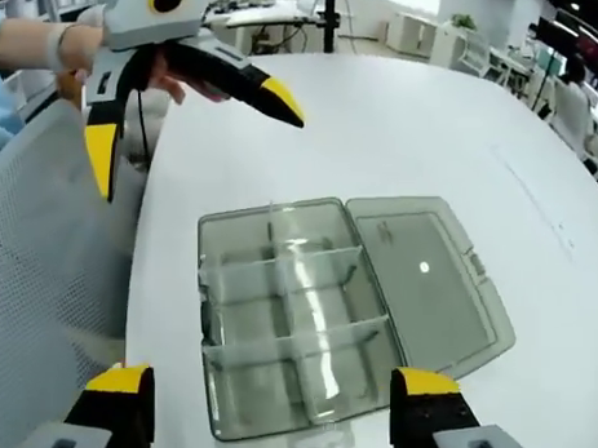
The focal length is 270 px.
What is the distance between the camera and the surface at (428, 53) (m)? Its depth is about 3.521 meters.
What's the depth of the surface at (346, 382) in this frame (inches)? Roughly 6.8 inches.
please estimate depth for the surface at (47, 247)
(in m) About 0.167 meters from the camera.
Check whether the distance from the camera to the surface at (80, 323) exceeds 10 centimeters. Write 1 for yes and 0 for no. 1
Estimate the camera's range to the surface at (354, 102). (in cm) Close to 45.9 centimeters.
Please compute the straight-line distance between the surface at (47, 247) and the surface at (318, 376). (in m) I'd say 0.257 meters.
